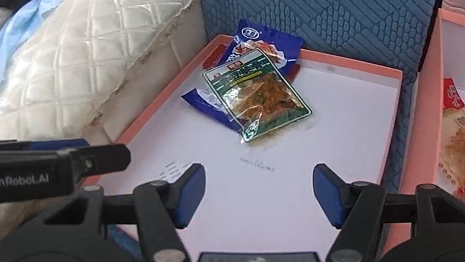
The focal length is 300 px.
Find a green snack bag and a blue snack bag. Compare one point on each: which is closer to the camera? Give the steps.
Green snack bag: at (250, 87), depth ≈ 41.6 cm
Blue snack bag: at (282, 47), depth ≈ 45.9 cm
Depths: 41.6 < 45.9
Closer to the camera: green snack bag
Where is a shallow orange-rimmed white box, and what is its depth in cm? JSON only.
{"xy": [259, 203], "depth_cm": 31.4}
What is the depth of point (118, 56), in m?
0.347
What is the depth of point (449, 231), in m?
0.056
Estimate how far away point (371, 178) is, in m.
0.313
